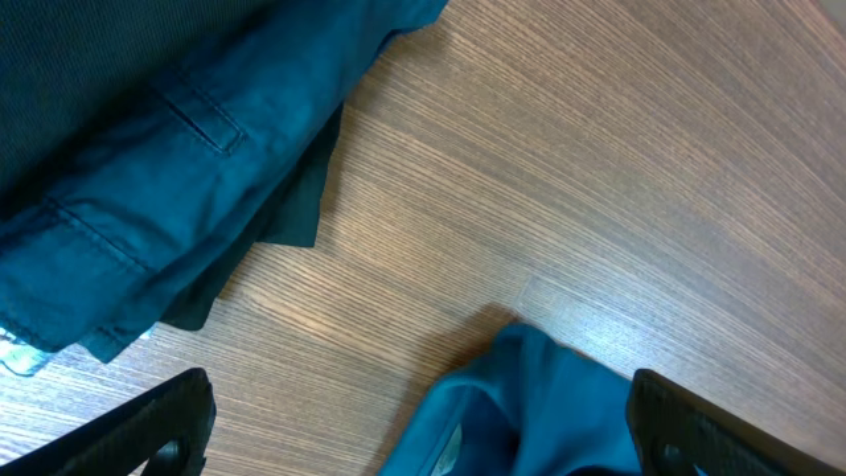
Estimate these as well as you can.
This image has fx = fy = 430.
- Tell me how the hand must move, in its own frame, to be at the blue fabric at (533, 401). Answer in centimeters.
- right 7.6 cm / down 15.9 cm / forward 14.6 cm
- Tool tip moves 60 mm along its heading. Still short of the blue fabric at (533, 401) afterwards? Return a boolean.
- true
